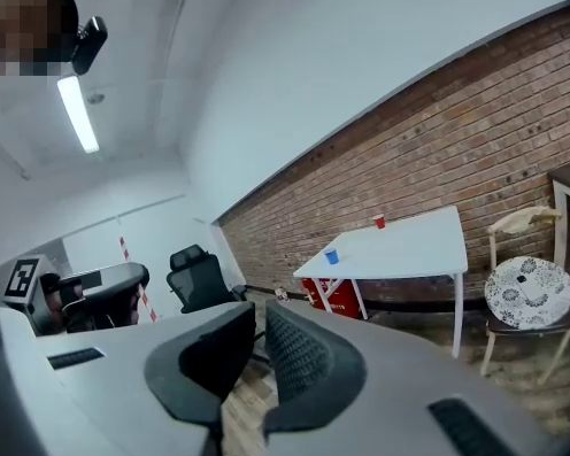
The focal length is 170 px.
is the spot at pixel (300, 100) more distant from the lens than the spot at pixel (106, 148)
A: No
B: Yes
A: No

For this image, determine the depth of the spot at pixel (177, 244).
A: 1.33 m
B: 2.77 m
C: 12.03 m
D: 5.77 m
B: 2.77 m

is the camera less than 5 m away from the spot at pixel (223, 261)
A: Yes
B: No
A: Yes

